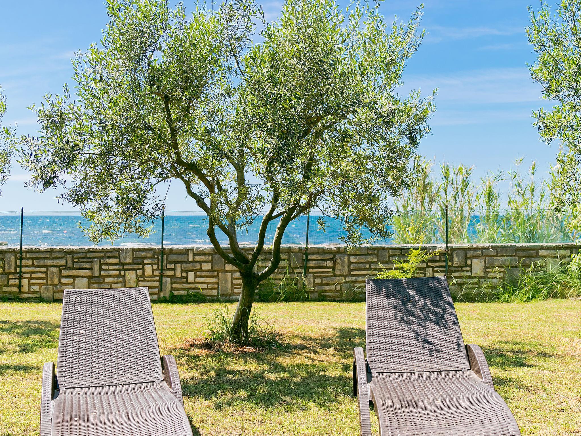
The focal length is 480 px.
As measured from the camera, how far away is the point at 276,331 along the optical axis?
22.0 ft

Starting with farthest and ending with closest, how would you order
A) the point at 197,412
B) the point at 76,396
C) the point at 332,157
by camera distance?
1. the point at 332,157
2. the point at 197,412
3. the point at 76,396

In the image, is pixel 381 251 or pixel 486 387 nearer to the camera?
pixel 486 387

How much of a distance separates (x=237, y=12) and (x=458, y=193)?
706cm

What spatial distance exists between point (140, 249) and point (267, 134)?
200 inches

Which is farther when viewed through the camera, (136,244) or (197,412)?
(136,244)

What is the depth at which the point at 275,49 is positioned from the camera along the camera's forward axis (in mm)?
4797

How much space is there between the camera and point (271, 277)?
29.4 feet

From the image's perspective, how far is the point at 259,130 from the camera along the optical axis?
4.70 metres

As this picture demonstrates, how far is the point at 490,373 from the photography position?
3.62 metres

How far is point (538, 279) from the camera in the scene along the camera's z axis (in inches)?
355

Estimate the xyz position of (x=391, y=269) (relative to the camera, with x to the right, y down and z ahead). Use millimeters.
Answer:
(1900, 965, 9000)

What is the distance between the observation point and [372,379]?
3777 mm

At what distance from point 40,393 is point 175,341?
1996 millimetres

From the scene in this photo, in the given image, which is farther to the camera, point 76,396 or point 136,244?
point 136,244

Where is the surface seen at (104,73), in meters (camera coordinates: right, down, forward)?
(-1.80, -1.41, 4.66)

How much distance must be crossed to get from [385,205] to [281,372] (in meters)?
2.15

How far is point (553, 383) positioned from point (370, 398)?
7.80ft

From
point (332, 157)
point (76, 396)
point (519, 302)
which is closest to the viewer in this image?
point (76, 396)

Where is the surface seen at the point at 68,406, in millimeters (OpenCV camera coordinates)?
(-1491, 1262, 3227)

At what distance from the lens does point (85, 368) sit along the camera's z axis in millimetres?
3693

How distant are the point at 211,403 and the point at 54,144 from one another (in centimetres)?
291

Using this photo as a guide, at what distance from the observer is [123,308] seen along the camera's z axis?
413 centimetres
